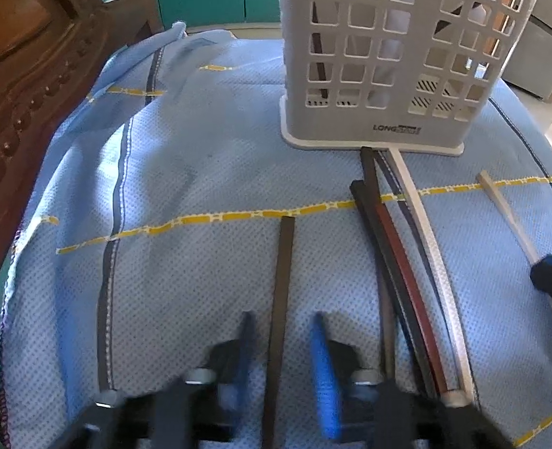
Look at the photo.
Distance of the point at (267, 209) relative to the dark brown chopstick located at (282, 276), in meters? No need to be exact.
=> 0.04 m.
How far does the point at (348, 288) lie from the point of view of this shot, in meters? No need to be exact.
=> 0.13 m.
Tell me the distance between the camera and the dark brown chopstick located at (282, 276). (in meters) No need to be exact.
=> 0.13 m.
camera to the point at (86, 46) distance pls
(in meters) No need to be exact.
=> 0.12 m.
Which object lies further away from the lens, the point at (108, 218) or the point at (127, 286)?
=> The point at (108, 218).
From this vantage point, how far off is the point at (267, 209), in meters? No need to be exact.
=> 0.15 m.
